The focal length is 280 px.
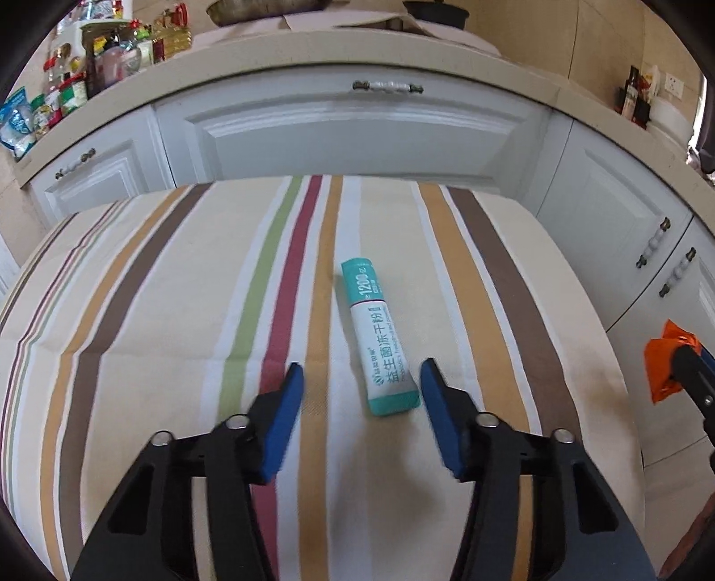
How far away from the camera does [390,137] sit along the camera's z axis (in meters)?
0.43

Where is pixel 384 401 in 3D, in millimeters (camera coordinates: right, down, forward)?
(10, 45, 117)

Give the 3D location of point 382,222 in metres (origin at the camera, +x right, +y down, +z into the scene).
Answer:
(0.017, -0.062, 0.211)

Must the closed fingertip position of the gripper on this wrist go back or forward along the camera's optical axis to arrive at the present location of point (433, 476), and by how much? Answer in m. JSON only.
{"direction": "back", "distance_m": 0.033}

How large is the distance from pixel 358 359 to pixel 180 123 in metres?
0.47

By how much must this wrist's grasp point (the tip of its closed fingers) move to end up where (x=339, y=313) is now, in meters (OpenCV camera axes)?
(-0.012, -0.027, 0.022)

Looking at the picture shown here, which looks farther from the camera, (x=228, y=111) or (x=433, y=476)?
(x=228, y=111)

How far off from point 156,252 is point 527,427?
289mm

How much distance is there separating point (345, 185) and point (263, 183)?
86 millimetres

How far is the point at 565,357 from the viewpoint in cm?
13.7

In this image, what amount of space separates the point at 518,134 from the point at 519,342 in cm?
56.5

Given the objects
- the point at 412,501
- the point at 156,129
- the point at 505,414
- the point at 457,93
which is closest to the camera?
the point at 412,501

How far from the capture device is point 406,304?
0.520 feet

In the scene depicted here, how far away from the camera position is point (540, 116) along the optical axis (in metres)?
0.42

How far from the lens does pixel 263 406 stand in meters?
0.09

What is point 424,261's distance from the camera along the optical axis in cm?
18.3

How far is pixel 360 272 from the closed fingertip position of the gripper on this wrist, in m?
0.06

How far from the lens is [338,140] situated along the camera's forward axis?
420mm

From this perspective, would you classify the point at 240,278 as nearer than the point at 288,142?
Yes

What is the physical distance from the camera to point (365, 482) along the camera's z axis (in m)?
0.10

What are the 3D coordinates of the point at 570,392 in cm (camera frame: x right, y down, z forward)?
(12.4, 5.5, 12.1)

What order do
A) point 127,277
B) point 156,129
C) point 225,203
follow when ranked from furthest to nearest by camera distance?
point 156,129
point 225,203
point 127,277

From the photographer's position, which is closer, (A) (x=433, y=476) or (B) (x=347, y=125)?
(A) (x=433, y=476)

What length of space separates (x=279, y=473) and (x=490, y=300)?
0.15 m

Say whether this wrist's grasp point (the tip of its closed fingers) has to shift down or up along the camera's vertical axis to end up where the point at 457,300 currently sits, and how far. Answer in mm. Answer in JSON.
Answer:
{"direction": "up", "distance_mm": 35}

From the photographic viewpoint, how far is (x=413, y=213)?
0.731ft

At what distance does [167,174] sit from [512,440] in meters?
0.56
